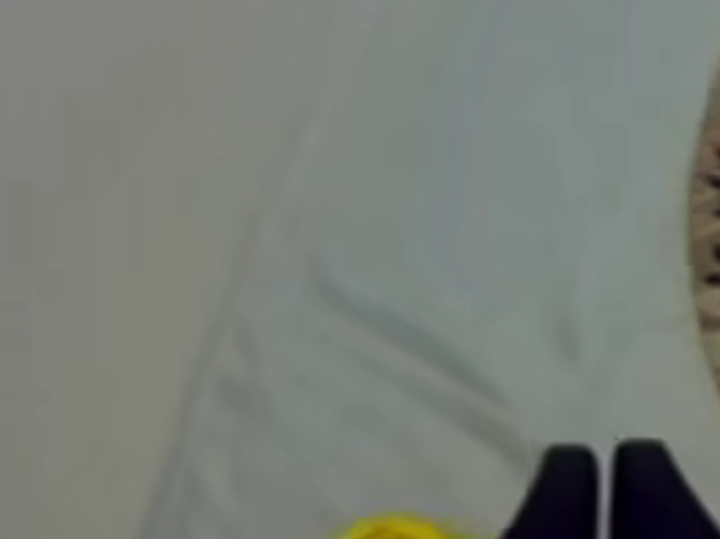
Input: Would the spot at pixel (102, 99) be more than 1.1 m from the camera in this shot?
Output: No.
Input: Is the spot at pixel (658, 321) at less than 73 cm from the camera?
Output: Yes.
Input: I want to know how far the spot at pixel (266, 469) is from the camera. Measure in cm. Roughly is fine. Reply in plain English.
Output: The spot at pixel (266, 469) sits 56 cm from the camera.
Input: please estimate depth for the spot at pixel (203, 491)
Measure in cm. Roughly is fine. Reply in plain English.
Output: The distance from the camera to the spot at pixel (203, 491) is 59 cm.
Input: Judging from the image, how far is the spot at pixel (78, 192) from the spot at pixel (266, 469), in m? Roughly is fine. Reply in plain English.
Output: In the real scene, the spot at pixel (78, 192) and the spot at pixel (266, 469) are separated by 0.18 m, point to point.
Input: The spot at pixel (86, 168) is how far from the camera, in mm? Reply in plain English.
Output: The distance from the camera to the spot at pixel (86, 168) is 509 mm.
